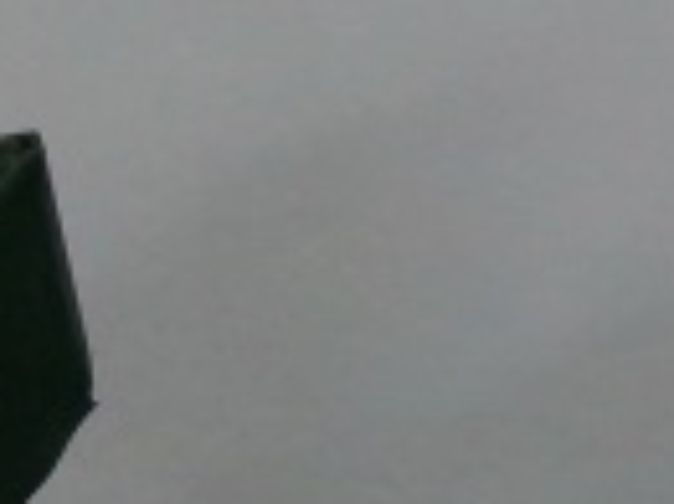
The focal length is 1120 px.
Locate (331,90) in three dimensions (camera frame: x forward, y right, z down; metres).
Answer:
(0.236, 0.000, -0.034)

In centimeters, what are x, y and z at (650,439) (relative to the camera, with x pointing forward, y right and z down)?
(18.8, 5.5, 3.3)

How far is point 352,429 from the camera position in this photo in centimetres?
19.6

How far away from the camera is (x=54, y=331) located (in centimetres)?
9.4

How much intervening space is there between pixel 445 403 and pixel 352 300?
1.06 inches

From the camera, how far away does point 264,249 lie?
0.22 metres

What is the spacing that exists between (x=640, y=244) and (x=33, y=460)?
14.5 centimetres

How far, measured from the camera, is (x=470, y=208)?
0.22m

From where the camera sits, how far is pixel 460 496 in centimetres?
18.7

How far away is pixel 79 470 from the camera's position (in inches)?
7.74

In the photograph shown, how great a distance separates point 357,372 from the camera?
0.660 feet

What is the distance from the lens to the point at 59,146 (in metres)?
0.23

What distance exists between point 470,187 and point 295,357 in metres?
0.05

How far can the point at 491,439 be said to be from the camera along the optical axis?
0.629 ft

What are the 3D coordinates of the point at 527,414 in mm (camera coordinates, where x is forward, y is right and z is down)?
(194, 34, 29)

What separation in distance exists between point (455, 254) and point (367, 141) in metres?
0.03

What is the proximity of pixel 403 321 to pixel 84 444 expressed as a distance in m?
0.06

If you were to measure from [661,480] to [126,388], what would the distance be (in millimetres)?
94
